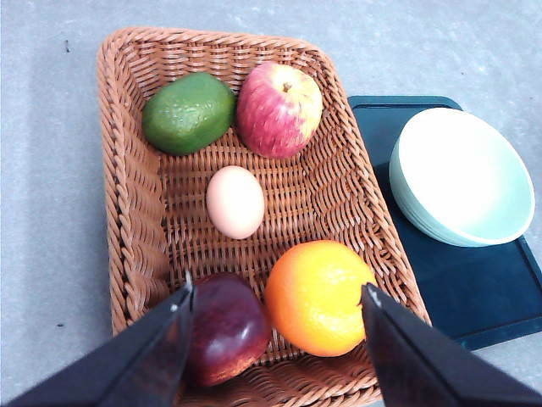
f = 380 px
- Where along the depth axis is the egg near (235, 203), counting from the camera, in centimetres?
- approx. 28.0 centimetres
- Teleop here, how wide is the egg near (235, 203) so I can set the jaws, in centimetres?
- approx. 4.3 centimetres
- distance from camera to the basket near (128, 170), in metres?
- approx. 0.260 metres
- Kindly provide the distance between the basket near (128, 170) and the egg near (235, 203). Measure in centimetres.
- approx. 7.5 centimetres
